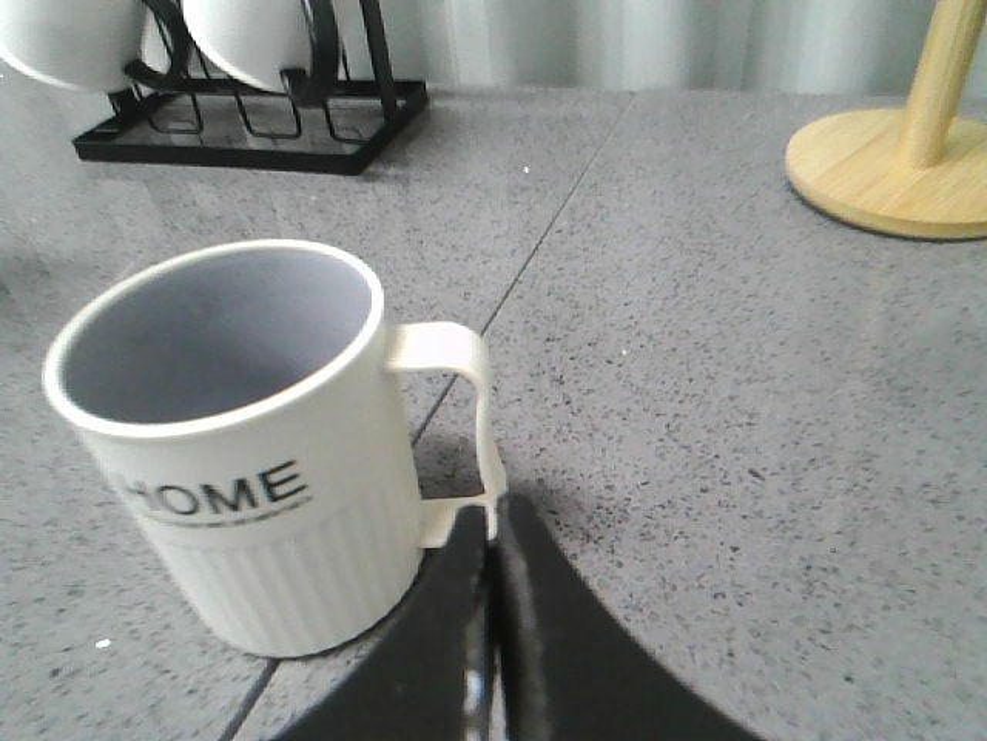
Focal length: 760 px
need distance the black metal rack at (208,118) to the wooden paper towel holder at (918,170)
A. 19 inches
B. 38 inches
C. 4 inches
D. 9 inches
A. 19 inches
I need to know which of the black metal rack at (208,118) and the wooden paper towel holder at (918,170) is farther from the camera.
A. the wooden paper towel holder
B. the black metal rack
B. the black metal rack
